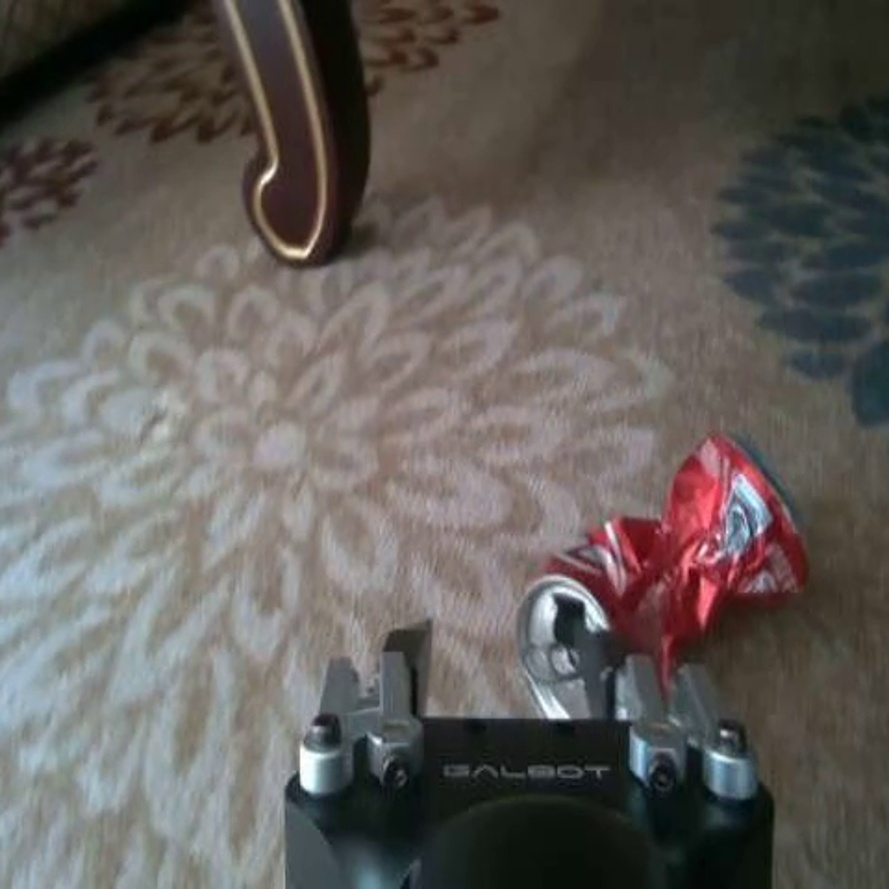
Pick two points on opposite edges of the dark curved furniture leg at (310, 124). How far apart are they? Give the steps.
Actual span: about 7.4 cm
Edge pixels: (257, 133), (367, 115)
Apparent span = sqrt((367 - 257)^2 + (133 - 115)^2) = 111 px
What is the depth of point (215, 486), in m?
0.336
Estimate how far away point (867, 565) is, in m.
0.261
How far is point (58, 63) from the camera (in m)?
0.798
